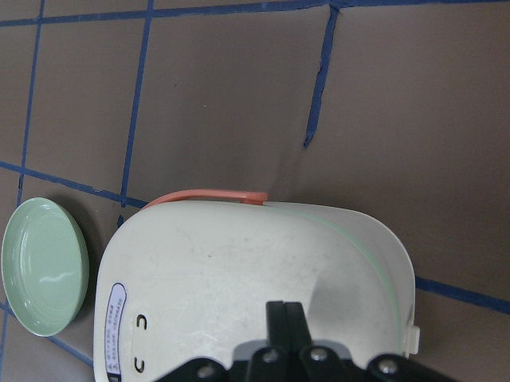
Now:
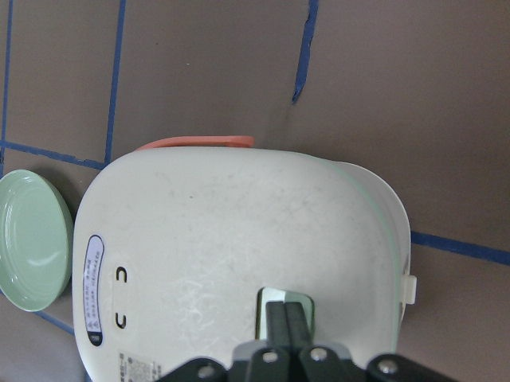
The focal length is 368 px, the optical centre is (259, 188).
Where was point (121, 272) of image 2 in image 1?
[141, 320]
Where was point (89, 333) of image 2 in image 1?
[109, 374]
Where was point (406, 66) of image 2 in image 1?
[412, 120]
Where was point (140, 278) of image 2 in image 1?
[159, 327]
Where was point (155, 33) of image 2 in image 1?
[174, 75]
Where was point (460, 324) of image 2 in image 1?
[462, 371]
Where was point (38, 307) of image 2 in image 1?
[50, 332]
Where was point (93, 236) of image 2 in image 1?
[116, 284]
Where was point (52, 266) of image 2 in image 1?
[65, 291]
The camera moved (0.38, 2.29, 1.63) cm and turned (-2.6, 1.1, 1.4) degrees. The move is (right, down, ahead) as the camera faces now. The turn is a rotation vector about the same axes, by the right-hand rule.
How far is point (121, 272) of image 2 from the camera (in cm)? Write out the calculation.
Match in image 1: (141, 320)
Lens distortion: small
Corrected for the turn = (141, 320) rotated by (2.6, -1.1, -1.4) degrees = (138, 305)
Parallax in y = 305 − 272 = 33 px
Pixels from centre = 305 − 188 = 117 px
Depth = (focal length × move down − pixels from centre × move ahead) ÷ parallax = (368 × 2.29 − 117 × 1.63) ÷ 33 = (842.72 − 190.71) ÷ 33 = 652.01 ÷ 33 = 19.8 cm
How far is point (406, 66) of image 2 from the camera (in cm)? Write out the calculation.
Match in image 1: (412, 120)
Lens distortion: small
Corrected for the turn = (412, 120) rotated by (2.6, -1.1, -1.4) degrees = (403, 100)
Parallax in y = 100 − 66 = 34 px
Pixels from centre = 100 − 188 = -88 px
Depth = (focal length × move down − pixels from centre × move ahead) ÷ parallax = (368 × 2.29 − (-88) × 1.63) ÷ 34 = (842.72 − (-143.44)) ÷ 34 = 986.16 ÷ 34 = 29.0 cm
